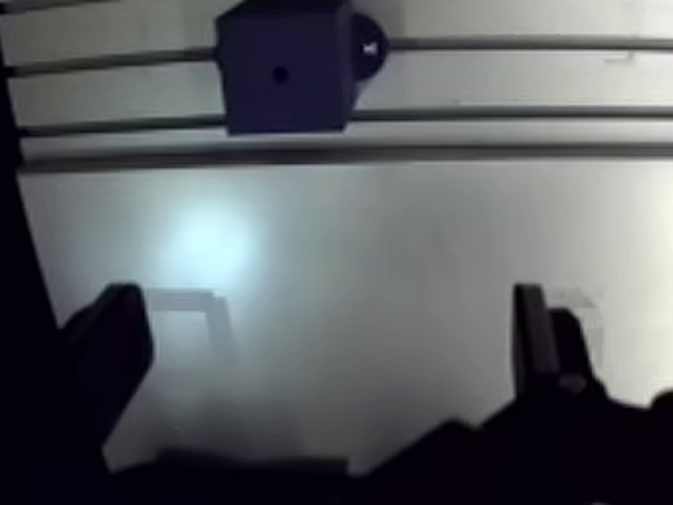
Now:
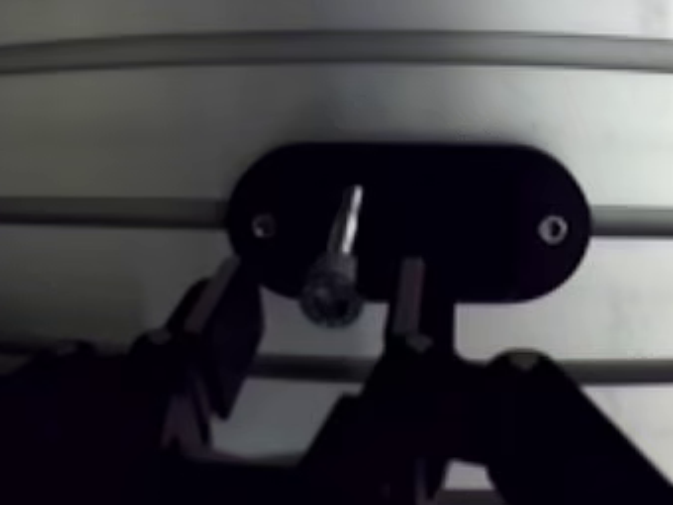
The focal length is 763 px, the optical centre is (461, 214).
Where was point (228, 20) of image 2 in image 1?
out of view
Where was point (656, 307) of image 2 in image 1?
out of view
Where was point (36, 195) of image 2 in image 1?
out of view
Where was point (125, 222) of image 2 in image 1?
out of view
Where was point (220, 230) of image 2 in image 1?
out of view
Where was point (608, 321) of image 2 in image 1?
out of view
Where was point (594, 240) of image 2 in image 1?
out of view
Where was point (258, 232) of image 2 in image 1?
out of view
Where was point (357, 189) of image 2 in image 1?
out of view
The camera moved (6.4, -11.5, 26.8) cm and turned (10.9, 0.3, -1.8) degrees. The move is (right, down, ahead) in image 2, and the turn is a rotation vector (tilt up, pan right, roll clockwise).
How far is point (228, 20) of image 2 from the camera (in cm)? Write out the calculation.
In image 1: out of view, so can't triangulate
Estimated depth: about 20.7 cm
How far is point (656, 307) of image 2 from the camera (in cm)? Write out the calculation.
In image 1: out of view, so can't triangulate
Estimated depth: about 23.0 cm
